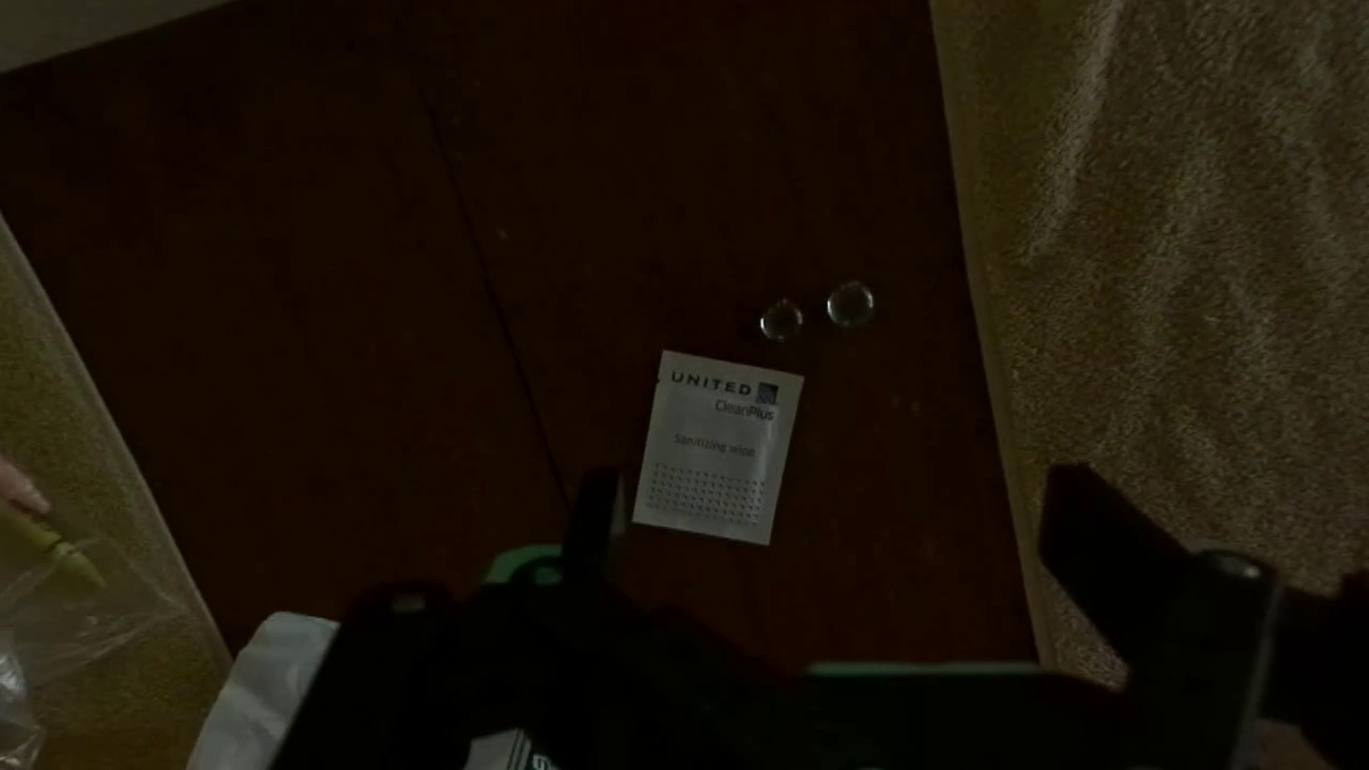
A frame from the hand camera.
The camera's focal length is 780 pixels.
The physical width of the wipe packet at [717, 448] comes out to 6.4 cm.
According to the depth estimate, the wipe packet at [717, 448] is 35.6 cm from the camera.
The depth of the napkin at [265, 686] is 34.4 cm.
